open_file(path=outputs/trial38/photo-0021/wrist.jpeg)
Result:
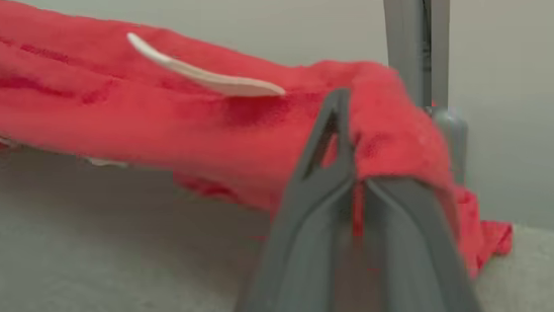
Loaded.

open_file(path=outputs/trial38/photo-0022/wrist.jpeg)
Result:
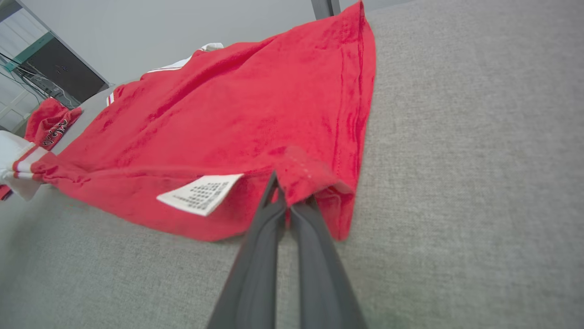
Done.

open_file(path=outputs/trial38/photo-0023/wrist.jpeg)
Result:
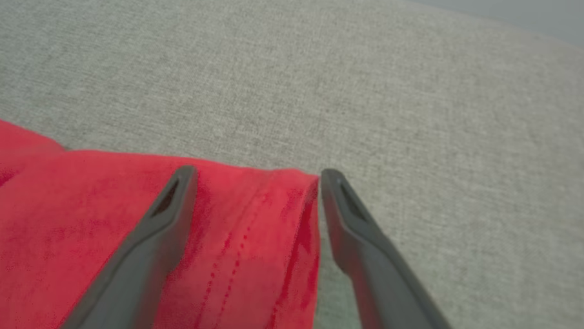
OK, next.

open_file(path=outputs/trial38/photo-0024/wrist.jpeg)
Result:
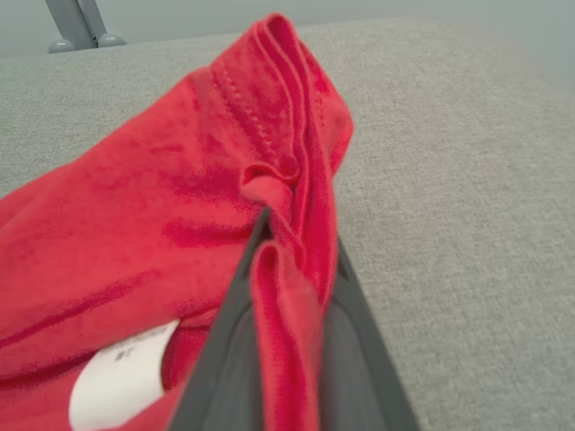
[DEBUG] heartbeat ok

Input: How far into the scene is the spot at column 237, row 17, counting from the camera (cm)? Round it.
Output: approx. 60 cm
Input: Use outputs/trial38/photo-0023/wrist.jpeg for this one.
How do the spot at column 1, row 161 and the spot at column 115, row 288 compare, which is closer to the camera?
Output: the spot at column 115, row 288
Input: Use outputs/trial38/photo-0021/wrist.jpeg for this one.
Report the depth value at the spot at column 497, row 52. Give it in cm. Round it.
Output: approx. 44 cm
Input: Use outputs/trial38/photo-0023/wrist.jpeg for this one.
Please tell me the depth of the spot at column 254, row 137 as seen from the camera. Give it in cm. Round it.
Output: approx. 13 cm
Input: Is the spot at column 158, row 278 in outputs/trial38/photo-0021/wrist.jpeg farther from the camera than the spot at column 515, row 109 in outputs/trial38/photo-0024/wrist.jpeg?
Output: yes
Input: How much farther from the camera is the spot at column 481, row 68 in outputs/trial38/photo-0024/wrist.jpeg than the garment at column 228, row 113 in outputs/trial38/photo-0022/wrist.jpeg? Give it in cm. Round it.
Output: 5 cm
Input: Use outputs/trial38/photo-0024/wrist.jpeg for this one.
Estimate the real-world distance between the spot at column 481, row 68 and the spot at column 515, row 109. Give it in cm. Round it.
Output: approx. 5 cm
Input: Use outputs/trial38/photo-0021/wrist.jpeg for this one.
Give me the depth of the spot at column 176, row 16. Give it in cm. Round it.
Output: approx. 58 cm
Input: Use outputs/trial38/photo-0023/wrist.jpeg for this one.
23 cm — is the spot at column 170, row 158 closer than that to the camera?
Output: yes
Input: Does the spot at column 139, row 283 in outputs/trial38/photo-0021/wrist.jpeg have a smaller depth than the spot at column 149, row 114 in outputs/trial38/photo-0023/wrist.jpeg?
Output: no
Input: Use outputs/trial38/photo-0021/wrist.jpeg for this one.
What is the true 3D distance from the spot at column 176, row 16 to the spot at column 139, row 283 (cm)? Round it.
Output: approx. 37 cm
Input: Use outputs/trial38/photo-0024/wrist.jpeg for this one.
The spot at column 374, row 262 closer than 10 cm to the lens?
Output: no
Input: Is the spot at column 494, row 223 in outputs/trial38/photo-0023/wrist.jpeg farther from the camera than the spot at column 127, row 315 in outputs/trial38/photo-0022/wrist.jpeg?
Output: no
